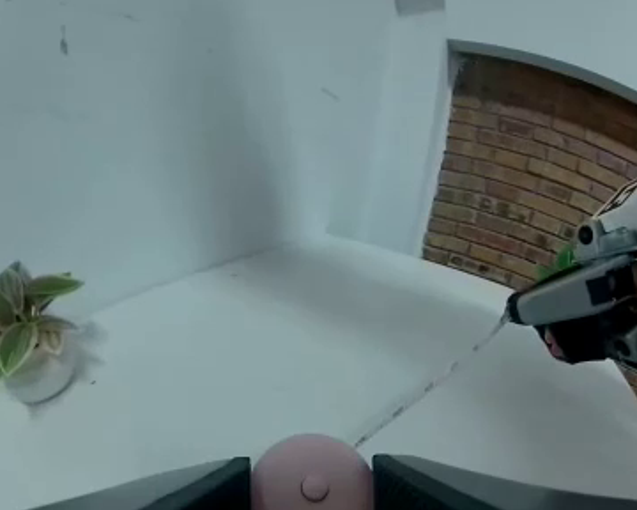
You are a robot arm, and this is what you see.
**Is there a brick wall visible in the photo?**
Yes, a brick wall can be seen at the right.

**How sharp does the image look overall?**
Somewhat soft and blurry

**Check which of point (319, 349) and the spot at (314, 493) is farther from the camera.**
point (319, 349)

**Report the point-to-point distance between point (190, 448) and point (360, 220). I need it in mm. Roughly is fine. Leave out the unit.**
811

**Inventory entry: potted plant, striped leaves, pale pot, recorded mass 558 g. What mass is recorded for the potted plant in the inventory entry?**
558 g

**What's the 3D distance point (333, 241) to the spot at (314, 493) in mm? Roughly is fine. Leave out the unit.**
550

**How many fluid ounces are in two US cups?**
16 fluid ounces

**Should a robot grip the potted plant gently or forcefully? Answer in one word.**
Gently

